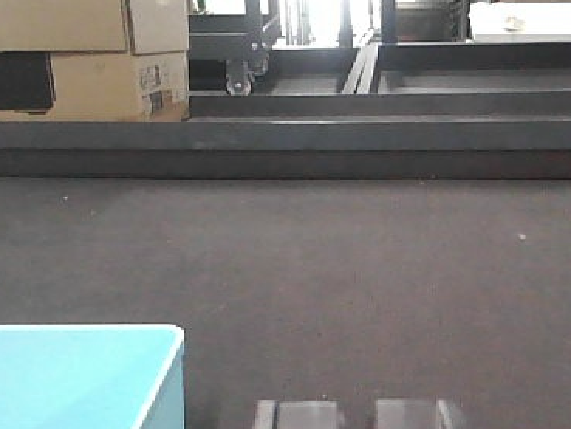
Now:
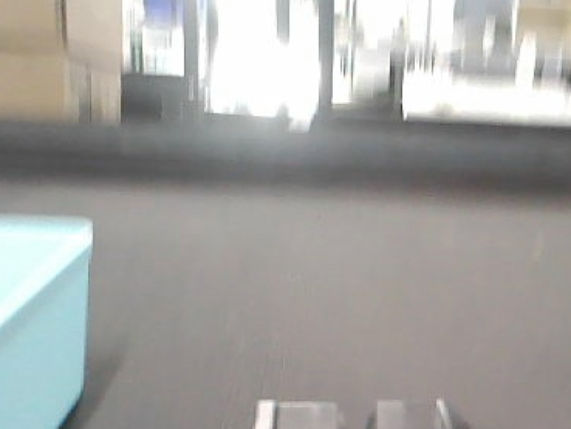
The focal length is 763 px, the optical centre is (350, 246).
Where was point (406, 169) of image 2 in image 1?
[476, 150]
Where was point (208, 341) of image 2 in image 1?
[294, 386]
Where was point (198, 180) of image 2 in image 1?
[270, 170]
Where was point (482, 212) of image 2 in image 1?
[555, 195]
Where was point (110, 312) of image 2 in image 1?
[202, 352]
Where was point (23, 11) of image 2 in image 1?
[90, 15]
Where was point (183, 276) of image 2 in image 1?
[265, 301]
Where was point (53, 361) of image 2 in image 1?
out of view
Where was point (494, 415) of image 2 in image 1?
out of view
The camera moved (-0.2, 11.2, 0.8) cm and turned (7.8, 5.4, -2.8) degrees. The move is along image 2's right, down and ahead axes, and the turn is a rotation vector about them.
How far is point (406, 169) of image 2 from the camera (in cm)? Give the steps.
Match in image 1: (476, 150)
Lens distortion: small
With the camera's turn undone = (476, 150) rotated by (-7.8, -5.4, 2.8) degrees = (404, 259)
Parallax in y = 259 − 169 = 90 px
Pixels from centre = 259 − 246 = 13 px
Depth = (focal length × move down − pixels from centre × move ahead) / parallax = (763 × 11.2 − 13 × 0.8) / 90 = (8545.6 − 10.4) / 90 = 8535.2 / 90 = 94.8 cm
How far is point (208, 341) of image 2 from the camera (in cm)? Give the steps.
Match in image 1: (294, 386)
Lens distortion: small
With the camera's turn undone = (294, 386) rotated by (-7.8, -5.4, 2.8) degrees = (208, 494)
Parallax in y = 494 − 341 = 153 px
Pixels from centre = 494 − 246 = 248 px
Depth = (focal length × move down − pixels from centre × move ahead) / parallax = (763 × 11.2 − 248 × 0.8) / 153 = (8545.6 − 198.4) / 153 = 8347.2 / 153 = 54.6 cm
